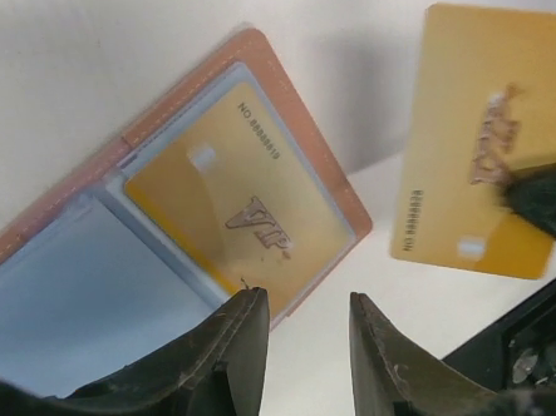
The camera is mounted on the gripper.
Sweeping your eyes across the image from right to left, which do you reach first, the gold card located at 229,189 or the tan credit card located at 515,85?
The tan credit card.

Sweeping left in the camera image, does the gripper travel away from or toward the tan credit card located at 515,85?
Away from.

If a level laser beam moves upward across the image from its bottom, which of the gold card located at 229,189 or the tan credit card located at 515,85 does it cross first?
The gold card.

